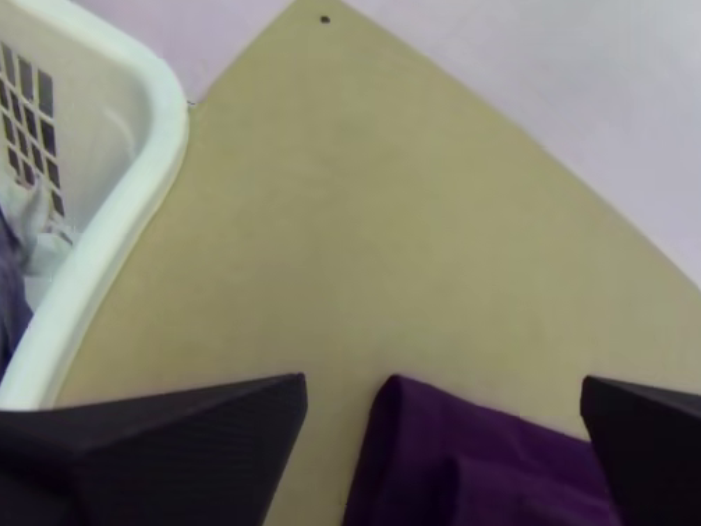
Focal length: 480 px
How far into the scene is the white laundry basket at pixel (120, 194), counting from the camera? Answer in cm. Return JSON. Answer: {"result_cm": 18.3}
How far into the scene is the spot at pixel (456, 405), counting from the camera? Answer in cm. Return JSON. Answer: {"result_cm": 21.3}
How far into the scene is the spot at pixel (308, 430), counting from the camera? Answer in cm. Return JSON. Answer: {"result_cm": 19.7}
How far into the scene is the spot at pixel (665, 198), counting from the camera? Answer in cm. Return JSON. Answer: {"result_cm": 44.7}
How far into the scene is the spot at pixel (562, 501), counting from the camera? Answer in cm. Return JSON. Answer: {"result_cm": 21.3}
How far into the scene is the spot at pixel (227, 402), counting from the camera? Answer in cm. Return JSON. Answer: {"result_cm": 7.7}
